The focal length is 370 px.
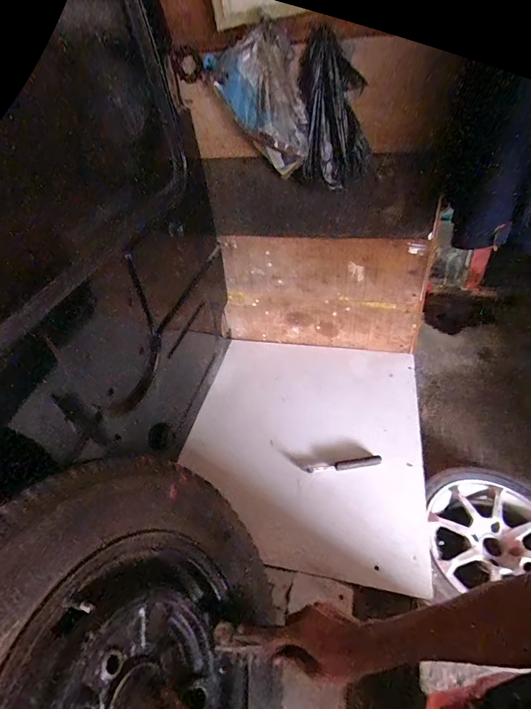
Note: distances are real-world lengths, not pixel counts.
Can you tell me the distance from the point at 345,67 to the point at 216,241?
458 mm

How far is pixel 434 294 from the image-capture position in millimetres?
2065

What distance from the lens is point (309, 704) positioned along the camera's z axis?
21.84 inches

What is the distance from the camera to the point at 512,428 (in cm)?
148.1

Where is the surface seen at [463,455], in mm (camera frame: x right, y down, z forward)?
(735, 376, 1379)

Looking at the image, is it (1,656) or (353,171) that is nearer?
(1,656)

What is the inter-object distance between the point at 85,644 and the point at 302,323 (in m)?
0.859

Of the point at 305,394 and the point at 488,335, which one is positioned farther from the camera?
the point at 488,335

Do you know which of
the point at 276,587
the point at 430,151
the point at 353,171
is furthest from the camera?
the point at 353,171

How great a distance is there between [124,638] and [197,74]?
91.1 centimetres

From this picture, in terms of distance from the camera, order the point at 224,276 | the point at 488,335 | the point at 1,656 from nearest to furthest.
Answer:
1. the point at 1,656
2. the point at 224,276
3. the point at 488,335

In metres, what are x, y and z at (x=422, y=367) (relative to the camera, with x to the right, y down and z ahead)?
(0.792, 0.063, 1.868)

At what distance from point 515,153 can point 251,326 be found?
80.7 centimetres

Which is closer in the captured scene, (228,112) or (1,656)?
(1,656)

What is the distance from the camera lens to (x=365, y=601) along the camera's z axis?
2.146ft

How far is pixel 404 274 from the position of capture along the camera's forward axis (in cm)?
89.0

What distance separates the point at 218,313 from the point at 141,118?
1.582 ft

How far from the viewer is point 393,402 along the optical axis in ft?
3.203

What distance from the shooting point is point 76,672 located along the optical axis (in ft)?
1.182

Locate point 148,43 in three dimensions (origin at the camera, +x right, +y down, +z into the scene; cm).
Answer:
(-20.1, -53.5, 63.8)

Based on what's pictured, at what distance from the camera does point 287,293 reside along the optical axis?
1022 mm

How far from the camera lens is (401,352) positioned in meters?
1.063

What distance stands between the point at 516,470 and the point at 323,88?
1339 mm
